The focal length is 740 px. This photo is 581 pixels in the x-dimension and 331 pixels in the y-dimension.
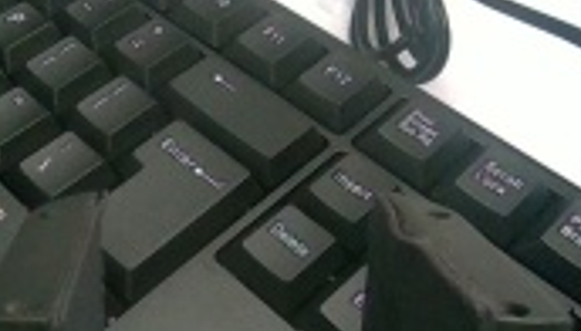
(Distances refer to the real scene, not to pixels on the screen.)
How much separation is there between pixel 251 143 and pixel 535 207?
2.24 inches

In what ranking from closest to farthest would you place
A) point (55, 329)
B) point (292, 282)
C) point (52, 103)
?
point (55, 329) → point (292, 282) → point (52, 103)

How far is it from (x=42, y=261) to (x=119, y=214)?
61 mm

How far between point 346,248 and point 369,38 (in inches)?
3.47

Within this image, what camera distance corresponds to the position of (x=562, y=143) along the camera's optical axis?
0.196 metres

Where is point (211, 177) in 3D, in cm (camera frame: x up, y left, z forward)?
(-0.2, 1.6, 14.7)

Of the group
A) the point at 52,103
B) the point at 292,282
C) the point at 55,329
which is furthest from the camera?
the point at 52,103

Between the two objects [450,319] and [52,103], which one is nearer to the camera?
[450,319]

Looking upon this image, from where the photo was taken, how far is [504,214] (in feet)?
0.485

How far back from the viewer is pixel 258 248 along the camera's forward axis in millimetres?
138

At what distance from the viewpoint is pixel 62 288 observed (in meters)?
0.074

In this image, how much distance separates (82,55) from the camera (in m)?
0.166

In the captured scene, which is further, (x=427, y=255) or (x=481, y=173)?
(x=481, y=173)

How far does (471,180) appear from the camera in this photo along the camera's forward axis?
153 mm

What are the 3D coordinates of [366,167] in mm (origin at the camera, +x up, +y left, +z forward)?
(-1, -15, 153)

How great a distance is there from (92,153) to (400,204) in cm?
7.5

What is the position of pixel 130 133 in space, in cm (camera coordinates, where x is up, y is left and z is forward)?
(0.7, 3.4, 15.4)

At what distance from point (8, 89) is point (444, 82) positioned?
0.373 ft

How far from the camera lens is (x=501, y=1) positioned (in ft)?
0.564

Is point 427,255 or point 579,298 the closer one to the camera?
point 427,255

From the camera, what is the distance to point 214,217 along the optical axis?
14.3 cm

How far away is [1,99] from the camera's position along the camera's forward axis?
0.156 metres

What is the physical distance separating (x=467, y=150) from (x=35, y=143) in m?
0.091
